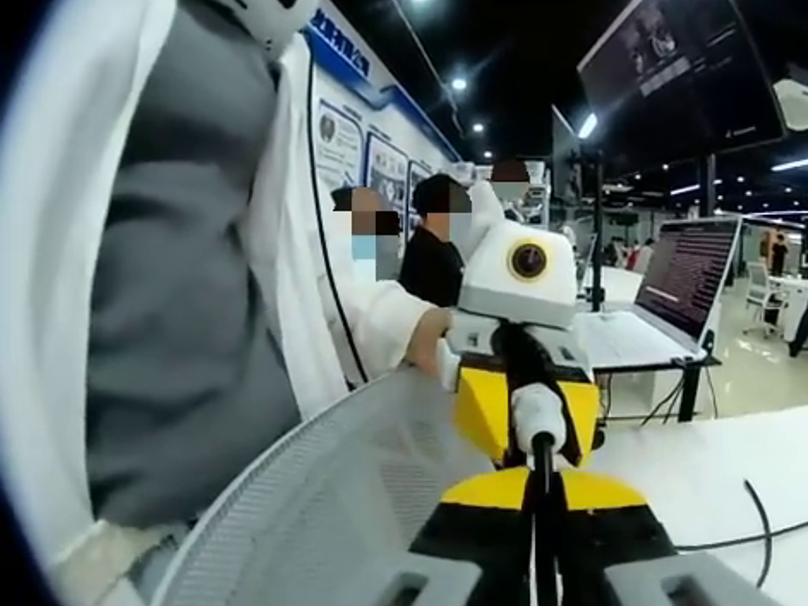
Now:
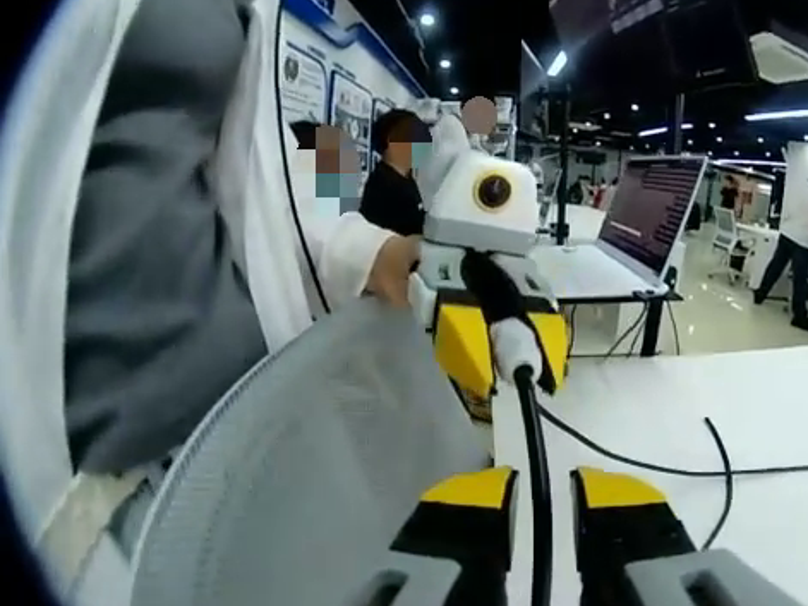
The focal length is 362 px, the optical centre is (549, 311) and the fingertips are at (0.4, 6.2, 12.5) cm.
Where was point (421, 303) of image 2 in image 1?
[444, 366]
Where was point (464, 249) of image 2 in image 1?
[498, 320]
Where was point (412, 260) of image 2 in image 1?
[443, 328]
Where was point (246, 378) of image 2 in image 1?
[280, 443]
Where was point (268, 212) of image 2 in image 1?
[303, 279]
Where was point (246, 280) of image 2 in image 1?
[280, 346]
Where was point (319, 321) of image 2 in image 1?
[357, 390]
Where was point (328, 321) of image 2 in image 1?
[365, 390]
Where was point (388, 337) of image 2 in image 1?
[424, 407]
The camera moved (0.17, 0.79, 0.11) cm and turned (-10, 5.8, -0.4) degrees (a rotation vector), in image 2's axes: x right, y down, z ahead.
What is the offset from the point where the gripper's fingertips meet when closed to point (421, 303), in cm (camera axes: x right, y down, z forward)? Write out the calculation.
Same point in image 1: (444, 366)
Lens distortion: too large to triangulate
Estimated depth ~ 18.5 cm
Right of the camera ~ -6.8 cm
Down from the camera ~ -0.4 cm
From the fingertips = (right, down, depth) - fingertips = (-6.8, -0.4, 18.5) - (0.4, 6.2, 12.5) = (-7.2, -6.6, 6.0) cm
If I closed now, would that point be between the fingertips? no
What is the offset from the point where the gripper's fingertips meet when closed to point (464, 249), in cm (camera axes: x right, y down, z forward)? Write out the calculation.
Same point in image 1: (498, 320)
Lens distortion: too large to triangulate
Estimated depth ~ 24.1 cm
Right of the camera ~ -5.8 cm
Down from the camera ~ -4.2 cm
From the fingertips = (right, down, depth) - fingertips = (-5.8, -4.2, 24.1) - (0.4, 6.2, 12.5) = (-6.2, -10.4, 11.6) cm
If I closed now, would that point be between the fingertips? no
